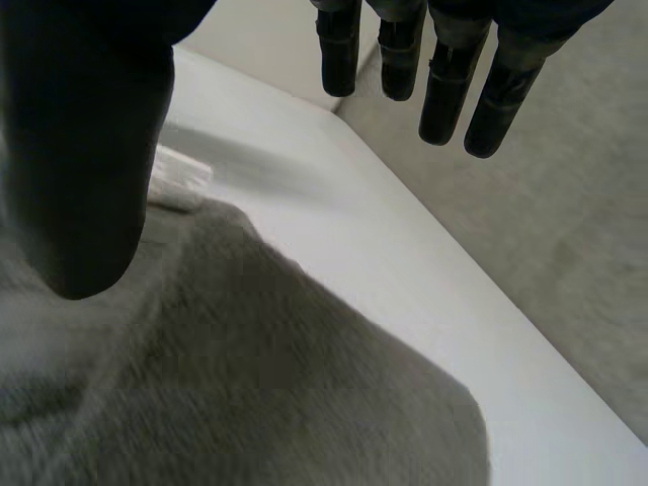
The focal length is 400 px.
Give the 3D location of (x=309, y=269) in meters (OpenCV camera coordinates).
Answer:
(-0.010, 0.027, 0.364)

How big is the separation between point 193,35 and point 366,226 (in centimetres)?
47.4

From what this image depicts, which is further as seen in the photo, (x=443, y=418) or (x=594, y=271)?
(x=594, y=271)

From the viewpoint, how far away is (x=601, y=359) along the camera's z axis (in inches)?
22.19

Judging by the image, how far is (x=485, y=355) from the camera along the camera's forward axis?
44.2cm

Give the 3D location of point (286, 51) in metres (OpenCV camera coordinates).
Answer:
(-0.069, -0.380, 0.800)

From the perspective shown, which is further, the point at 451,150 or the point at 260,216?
the point at 451,150

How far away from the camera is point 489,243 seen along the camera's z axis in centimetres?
69.3

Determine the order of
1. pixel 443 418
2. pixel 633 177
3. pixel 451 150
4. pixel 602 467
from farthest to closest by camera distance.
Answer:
pixel 451 150 > pixel 633 177 > pixel 602 467 > pixel 443 418

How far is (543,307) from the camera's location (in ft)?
2.046

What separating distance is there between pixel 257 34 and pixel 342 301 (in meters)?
0.608

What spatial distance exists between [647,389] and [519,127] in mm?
427

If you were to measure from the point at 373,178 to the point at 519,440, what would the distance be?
0.476 meters

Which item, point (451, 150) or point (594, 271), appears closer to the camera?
point (594, 271)

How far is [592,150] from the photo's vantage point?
59.3cm

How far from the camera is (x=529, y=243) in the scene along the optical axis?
64.8cm

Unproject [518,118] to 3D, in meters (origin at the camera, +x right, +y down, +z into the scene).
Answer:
(0.337, -0.205, 0.673)

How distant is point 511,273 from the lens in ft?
2.174

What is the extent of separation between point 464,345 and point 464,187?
0.385m

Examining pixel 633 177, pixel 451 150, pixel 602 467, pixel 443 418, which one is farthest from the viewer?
pixel 451 150

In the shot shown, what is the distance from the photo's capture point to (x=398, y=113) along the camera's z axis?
0.853m

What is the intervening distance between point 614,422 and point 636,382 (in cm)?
6.6

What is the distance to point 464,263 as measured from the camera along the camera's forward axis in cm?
65.7
